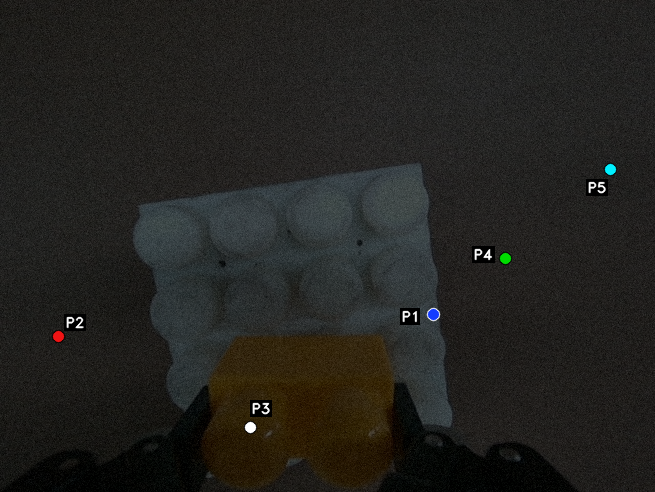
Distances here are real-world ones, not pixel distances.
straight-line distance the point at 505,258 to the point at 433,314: 1.7 in
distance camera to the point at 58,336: 7.5 in
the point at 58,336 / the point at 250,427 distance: 5.1 in
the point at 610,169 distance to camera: 7.2 in
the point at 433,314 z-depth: 7.3 in
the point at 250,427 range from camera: 4.6 in
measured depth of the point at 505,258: 7.4 in
